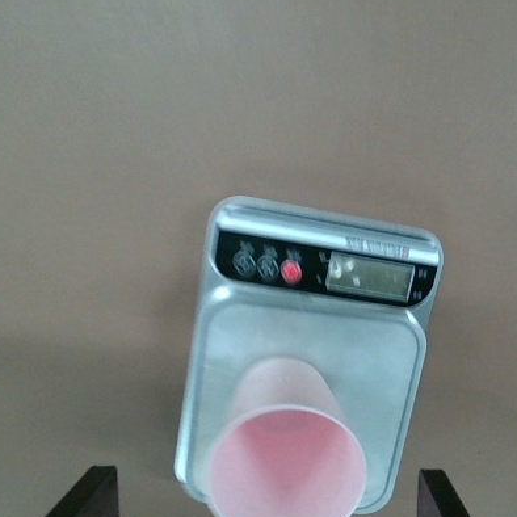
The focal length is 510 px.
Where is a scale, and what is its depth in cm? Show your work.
Location: (326, 289)
Edge pixels: (193, 344), (418, 379)
Size in the image = sqrt((418 - 193)^2 + (379 - 344)^2) = 228 px
Physical size: about 14.4 cm
Distance from the camera = focal length * physical size / size in the image = 510 * 14.4 / 228 = 32.2 cm
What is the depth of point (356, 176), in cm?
32.2
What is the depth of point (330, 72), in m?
0.304
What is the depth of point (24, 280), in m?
0.320
